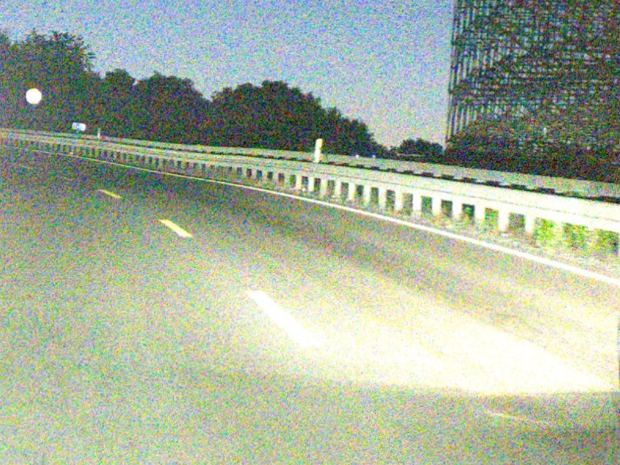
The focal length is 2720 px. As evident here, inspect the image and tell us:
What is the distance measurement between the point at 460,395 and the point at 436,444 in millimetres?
2449

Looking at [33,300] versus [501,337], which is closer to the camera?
[501,337]

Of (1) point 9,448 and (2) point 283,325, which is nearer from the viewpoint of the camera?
(1) point 9,448

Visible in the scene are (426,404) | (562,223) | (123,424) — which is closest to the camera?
(123,424)

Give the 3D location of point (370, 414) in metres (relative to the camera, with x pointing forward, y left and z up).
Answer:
(14.39, -0.32, -0.95)

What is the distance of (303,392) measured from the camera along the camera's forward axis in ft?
50.8

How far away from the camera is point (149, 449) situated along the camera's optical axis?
12742mm

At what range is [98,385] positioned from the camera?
15570 mm

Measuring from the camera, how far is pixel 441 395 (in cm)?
1547

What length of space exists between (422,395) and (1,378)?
8.31ft

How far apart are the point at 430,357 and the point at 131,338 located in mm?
2264

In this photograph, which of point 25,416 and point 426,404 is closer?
point 25,416

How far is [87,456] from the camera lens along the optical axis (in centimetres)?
1235

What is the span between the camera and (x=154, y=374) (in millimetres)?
16268

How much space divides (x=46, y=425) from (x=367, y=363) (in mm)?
4220

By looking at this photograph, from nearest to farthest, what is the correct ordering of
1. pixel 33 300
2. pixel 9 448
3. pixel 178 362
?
pixel 9 448, pixel 178 362, pixel 33 300

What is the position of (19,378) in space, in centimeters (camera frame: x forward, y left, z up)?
(1597, 171, -86)

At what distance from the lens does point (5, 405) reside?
14.4 meters

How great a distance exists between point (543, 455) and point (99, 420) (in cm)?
240

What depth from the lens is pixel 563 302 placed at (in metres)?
23.6

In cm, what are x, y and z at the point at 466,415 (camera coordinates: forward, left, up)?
(1445, -83, -96)

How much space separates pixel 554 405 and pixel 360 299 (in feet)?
28.2

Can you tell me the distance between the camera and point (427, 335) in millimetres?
19954
